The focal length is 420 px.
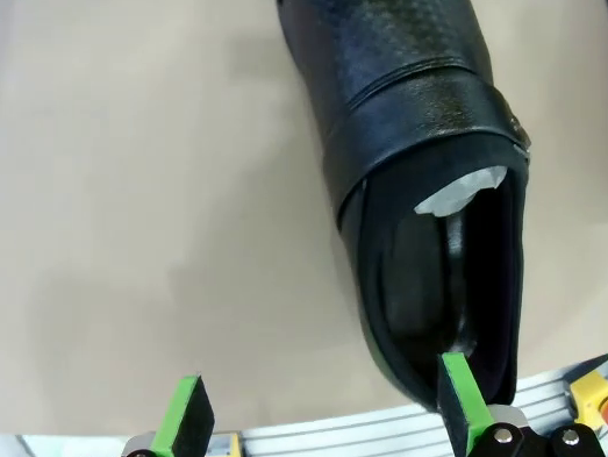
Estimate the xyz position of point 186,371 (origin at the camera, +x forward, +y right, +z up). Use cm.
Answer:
(25.2, -7.6, -9.0)

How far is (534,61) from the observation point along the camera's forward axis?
0.647 feet

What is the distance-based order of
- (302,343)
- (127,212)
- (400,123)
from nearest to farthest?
(400,123)
(127,212)
(302,343)

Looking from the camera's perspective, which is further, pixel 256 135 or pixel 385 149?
pixel 256 135

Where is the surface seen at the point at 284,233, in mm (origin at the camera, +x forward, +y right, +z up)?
(225, -11, -2)

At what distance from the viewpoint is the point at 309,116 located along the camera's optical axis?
0.673 feet

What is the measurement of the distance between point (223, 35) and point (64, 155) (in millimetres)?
107

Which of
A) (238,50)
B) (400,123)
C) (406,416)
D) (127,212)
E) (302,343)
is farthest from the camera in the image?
(406,416)

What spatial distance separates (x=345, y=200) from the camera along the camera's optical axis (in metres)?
0.141

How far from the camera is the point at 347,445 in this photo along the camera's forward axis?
0.463 meters

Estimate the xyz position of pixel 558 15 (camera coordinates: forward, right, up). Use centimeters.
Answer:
(18.8, 14.3, 12.4)

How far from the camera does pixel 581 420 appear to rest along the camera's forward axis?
1.336 ft

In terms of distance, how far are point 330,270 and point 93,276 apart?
0.140 m

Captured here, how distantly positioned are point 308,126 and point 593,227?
195 mm

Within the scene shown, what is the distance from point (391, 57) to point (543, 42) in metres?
0.128

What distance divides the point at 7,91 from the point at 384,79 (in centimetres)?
20.4

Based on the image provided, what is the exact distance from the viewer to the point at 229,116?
0.203 metres

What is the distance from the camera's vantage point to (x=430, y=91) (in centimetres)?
12.7

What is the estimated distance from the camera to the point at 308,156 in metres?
0.212

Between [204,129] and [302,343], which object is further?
[302,343]

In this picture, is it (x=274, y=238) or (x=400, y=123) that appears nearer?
(x=400, y=123)

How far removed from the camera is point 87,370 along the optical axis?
250 millimetres

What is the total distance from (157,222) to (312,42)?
4.91 inches
